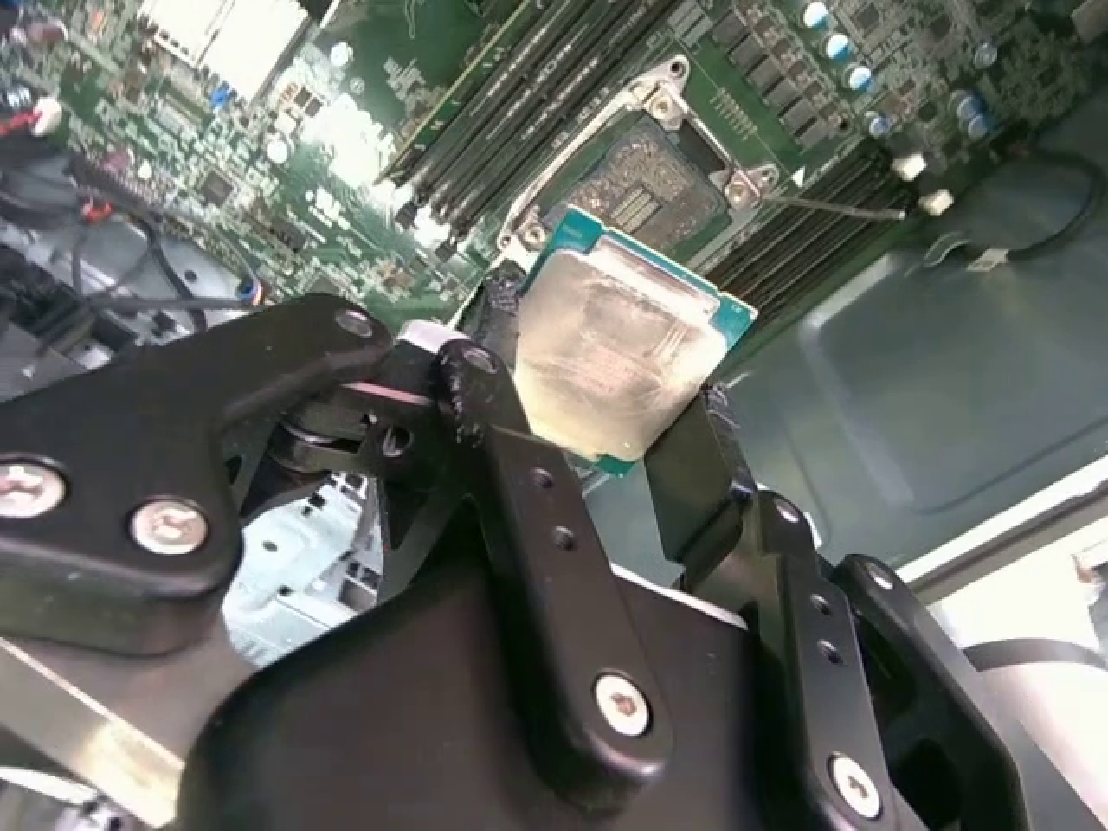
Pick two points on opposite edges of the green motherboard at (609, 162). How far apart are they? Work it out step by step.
Physical size ≈ 35.9 cm
Edge pixels: (97, 162), (991, 162)
Apparent size = 991 - 97 = 894 px
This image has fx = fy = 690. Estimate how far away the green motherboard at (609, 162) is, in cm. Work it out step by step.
Depth = focal length · physical size / apparent size = 690 · 35.9 / 894 = 27.7 cm
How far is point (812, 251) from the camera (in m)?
0.290
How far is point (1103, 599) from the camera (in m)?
0.398
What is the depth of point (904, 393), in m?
0.246
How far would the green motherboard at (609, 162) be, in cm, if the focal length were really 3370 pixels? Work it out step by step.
Depth = focal length · physical size / apparent size = 3370 · 35.9 / 894 = 135.3 cm
